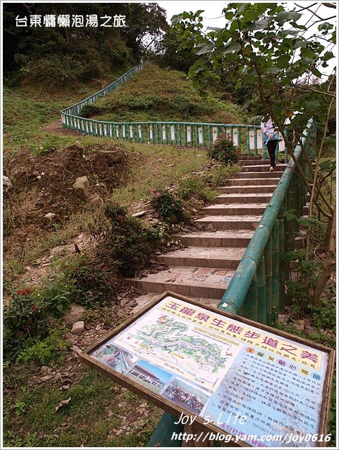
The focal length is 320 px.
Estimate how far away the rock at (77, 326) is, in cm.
313.3
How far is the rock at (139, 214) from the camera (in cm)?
504.3
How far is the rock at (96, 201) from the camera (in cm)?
617.2
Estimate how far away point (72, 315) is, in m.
3.256
